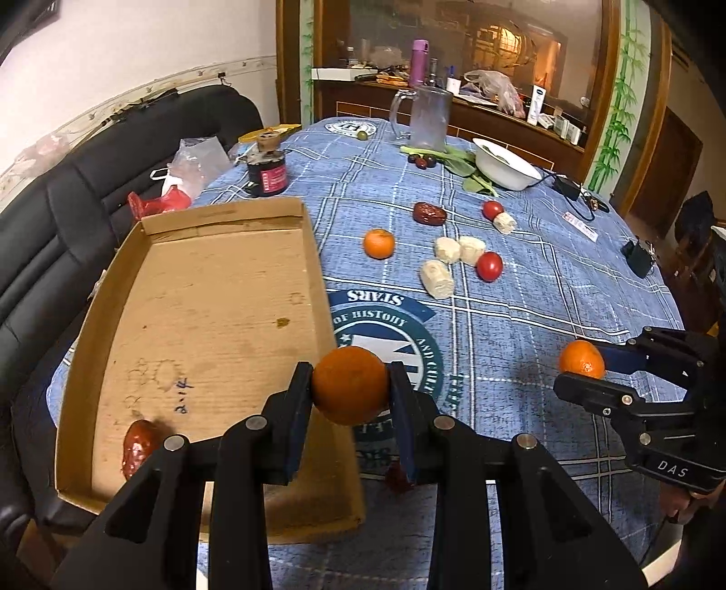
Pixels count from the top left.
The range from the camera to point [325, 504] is 13 centimetres.
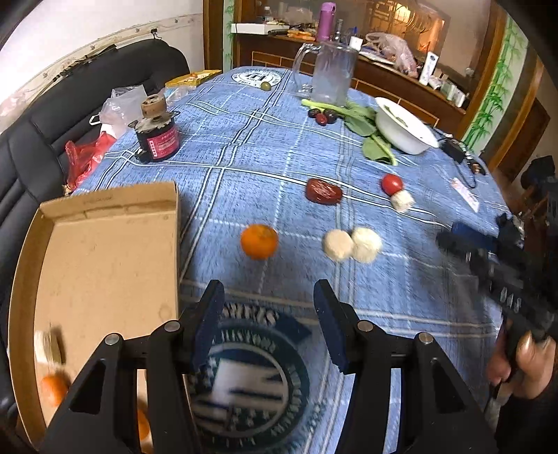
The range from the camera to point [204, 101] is 34 centimetres.
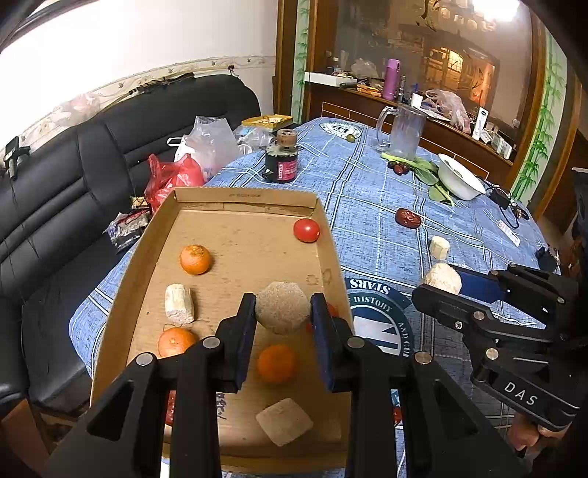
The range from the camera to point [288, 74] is 123 centimetres.
